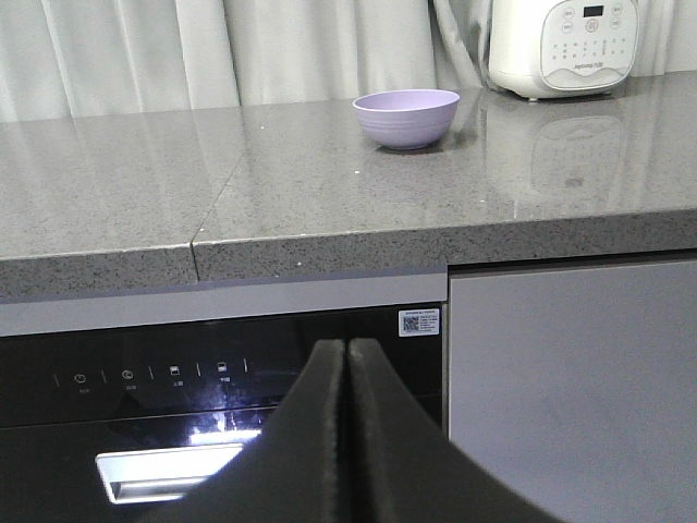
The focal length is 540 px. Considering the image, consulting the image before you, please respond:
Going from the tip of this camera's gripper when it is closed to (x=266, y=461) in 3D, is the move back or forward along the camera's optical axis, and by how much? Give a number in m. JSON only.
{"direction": "back", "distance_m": 0.048}

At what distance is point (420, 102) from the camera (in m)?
0.748

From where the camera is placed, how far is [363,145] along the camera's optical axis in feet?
2.421

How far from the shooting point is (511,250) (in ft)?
1.592

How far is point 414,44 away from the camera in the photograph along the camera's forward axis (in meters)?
1.028

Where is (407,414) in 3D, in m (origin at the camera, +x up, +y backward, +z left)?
(-0.027, -0.087, -0.010)

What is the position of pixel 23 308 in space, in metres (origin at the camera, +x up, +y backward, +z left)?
(-0.059, -0.514, 0.301)

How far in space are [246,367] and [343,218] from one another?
0.611 ft

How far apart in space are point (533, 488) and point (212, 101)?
848 millimetres

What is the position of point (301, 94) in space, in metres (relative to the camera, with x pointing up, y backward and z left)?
(0.295, -1.068, 0.091)

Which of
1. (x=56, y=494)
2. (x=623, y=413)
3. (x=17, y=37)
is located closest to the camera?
(x=623, y=413)

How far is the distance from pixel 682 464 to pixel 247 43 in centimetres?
94.0

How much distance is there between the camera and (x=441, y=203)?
1.712 ft

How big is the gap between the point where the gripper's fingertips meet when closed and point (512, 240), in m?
0.390

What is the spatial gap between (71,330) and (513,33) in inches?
29.99

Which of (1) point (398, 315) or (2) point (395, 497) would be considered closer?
(2) point (395, 497)

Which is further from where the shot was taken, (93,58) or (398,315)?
(93,58)

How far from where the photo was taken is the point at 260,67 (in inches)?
41.36

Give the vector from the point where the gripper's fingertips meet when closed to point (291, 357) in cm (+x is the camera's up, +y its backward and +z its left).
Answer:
(-8.3, -43.2, 5.7)

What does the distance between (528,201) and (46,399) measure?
52.0 centimetres

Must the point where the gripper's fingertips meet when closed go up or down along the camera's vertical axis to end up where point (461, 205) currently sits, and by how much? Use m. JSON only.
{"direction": "up", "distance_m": 0.068}

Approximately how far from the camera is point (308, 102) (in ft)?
3.444

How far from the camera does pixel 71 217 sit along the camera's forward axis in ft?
1.839

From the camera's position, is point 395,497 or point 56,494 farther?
point 56,494

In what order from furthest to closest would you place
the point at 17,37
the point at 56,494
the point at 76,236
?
the point at 17,37
the point at 56,494
the point at 76,236

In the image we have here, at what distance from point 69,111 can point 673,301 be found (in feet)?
3.478

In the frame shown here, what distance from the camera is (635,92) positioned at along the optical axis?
0.914 m
